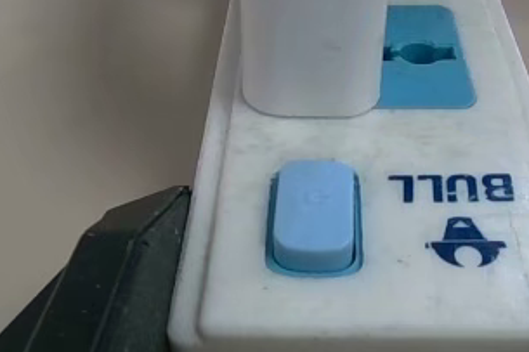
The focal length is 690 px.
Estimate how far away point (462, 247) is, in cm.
9.1
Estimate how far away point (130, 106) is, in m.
0.154
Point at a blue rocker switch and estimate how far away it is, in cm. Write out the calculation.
Pixel: (316, 202)
Opposite edges: (269, 217), (358, 217)
Size in pixels = 358 - 269 = 89 px
True size ≈ 1.2 cm
Depth = focal length × true size / size in pixels = 690 × 1.2 / 89 = 9.3 cm
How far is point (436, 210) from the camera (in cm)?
9.6
